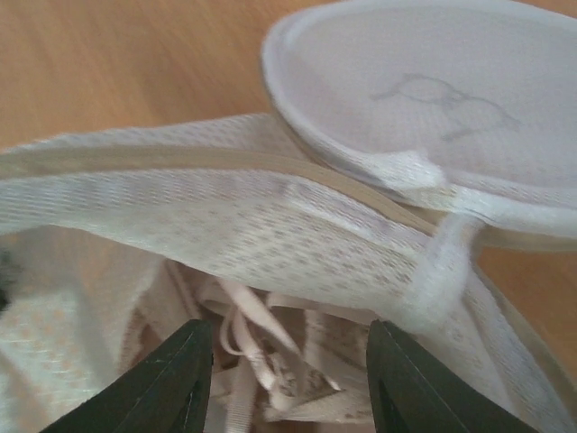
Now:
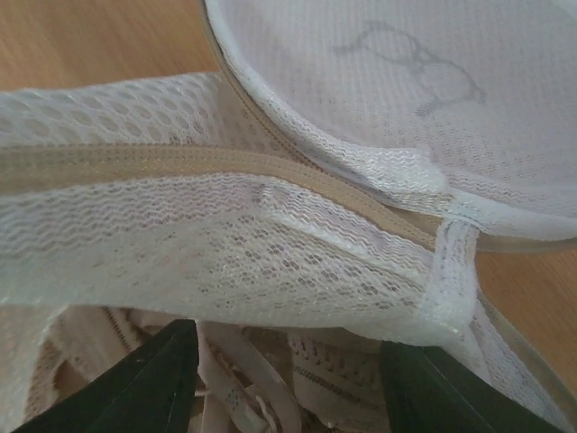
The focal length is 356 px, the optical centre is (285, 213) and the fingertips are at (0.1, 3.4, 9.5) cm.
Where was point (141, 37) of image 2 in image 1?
[209, 88]
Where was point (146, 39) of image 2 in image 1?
[213, 89]
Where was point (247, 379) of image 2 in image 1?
[271, 346]
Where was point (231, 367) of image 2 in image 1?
[260, 337]
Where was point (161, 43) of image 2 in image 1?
[224, 92]
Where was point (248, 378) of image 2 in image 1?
[272, 346]
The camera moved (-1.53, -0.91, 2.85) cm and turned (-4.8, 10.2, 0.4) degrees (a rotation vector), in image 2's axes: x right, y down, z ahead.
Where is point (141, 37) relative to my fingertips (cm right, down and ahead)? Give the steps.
Match in image 1: (209, 88)
Lens distortion: small
Corrected for the turn = (209, 88) rotated by (4.8, -10.2, -0.4) degrees = (134, 46)
Disparity in y = 46 - 37 = 9 px, too small to triangulate
Estimated depth ~ 17.9 cm
Right of the camera ~ -7.3 cm
Down from the camera ~ -9.0 cm
Offset = (right, down, depth) - fingertips = (-7.3, -9.0, 17.9) - (0.1, 3.4, 9.5) = (-7.4, -12.4, 8.4) cm
Is that point where the fingertips would close? no
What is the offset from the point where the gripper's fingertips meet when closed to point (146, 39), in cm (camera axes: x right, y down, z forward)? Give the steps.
Match in image 1: (213, 89)
Lens distortion: small
Corrected for the turn = (213, 89) rotated by (4.8, -10.2, -0.4) degrees = (139, 47)
Disparity in y = 47 - 39 = 8 px, too small to triangulate
Estimated depth ~ 17.9 cm
Right of the camera ~ -7.1 cm
Down from the camera ~ -8.9 cm
Offset = (right, down, depth) - fingertips = (-7.1, -8.9, 17.9) - (0.1, 3.4, 9.5) = (-7.2, -12.3, 8.4) cm
Is that point where the fingertips would close? no
